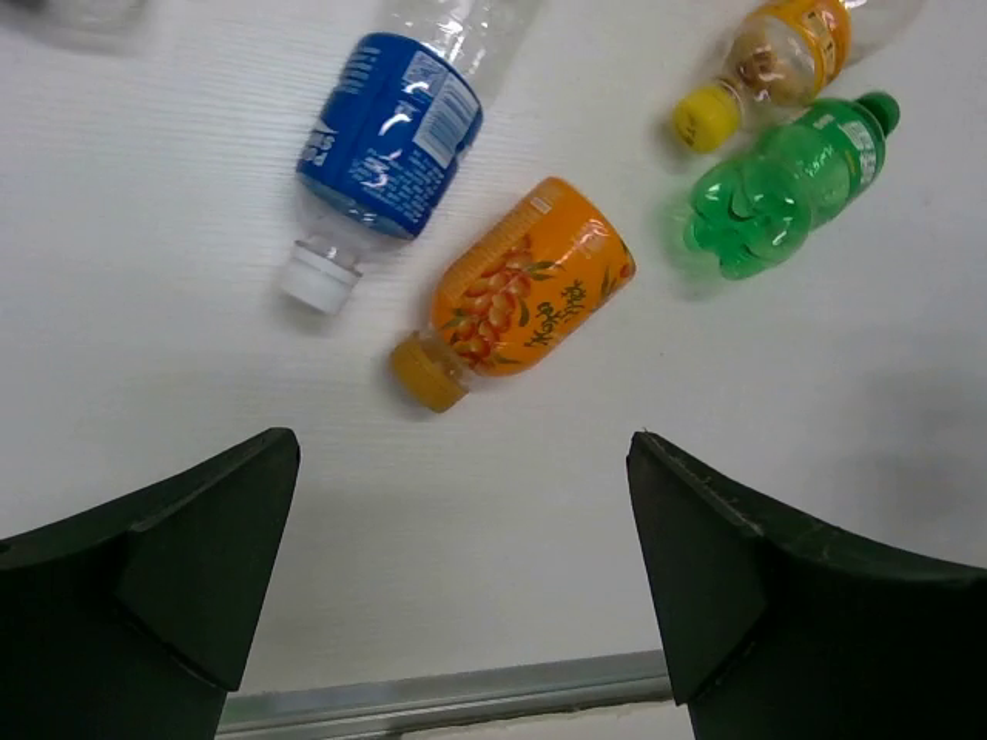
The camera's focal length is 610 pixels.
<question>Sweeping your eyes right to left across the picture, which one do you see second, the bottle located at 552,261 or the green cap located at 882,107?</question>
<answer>the bottle</answer>
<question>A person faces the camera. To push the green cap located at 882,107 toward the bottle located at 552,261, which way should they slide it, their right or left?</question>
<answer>right</answer>
